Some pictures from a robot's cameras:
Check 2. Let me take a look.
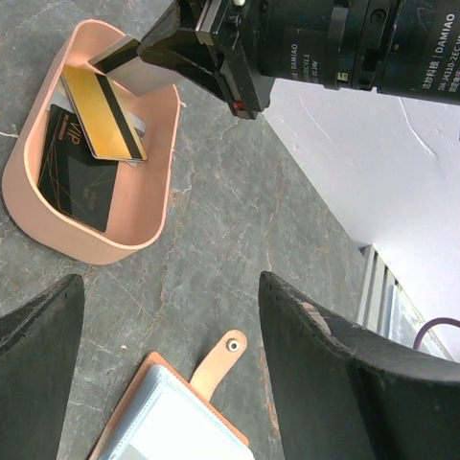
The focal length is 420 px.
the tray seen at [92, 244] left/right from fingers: Left by 4.7 cm.
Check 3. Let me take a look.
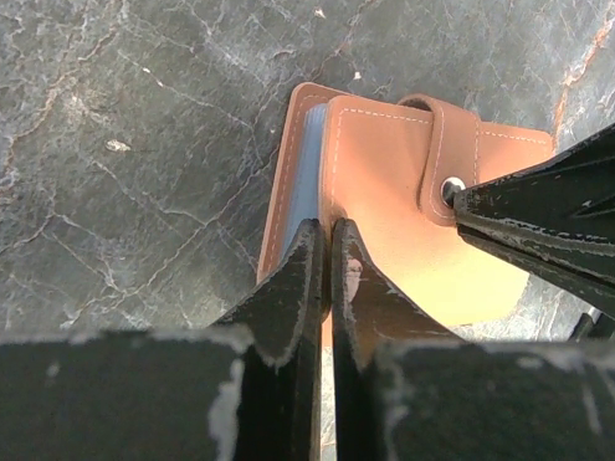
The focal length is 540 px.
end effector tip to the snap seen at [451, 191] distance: 4.3 cm.
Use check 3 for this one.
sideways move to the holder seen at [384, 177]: Right by 1.6 cm.
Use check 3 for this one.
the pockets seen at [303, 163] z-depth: 15.1 cm.
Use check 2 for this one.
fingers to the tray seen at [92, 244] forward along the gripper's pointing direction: 7.0 cm.
